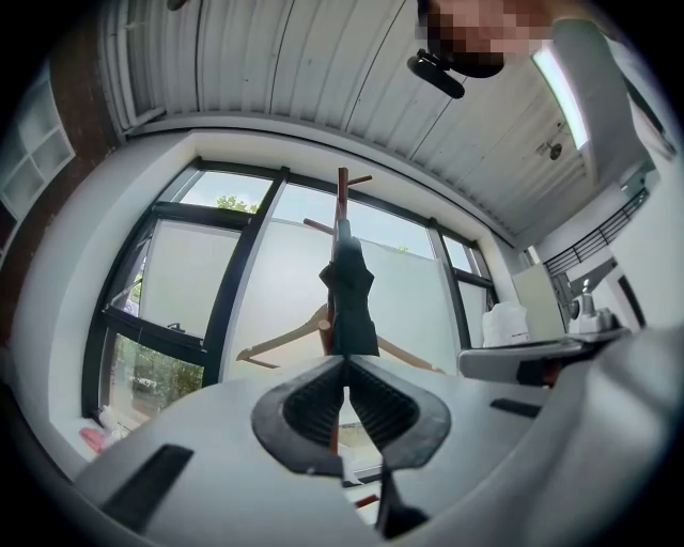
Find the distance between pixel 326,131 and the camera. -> Somewhere near 109.9cm.
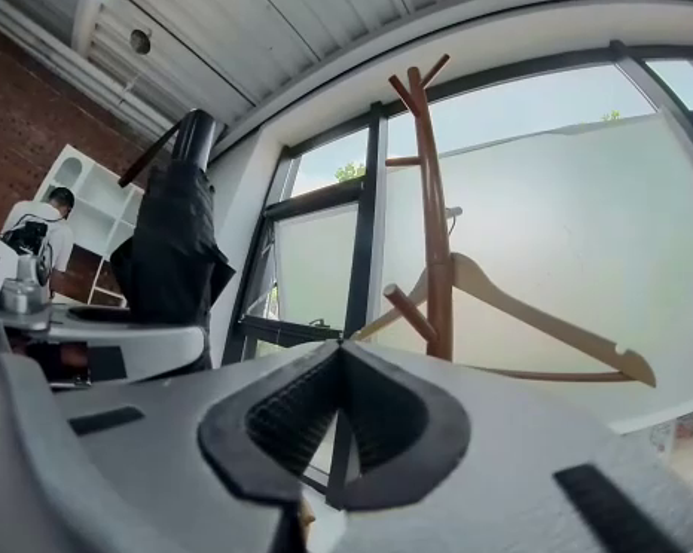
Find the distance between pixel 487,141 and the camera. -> Somewhere near 87.3cm.
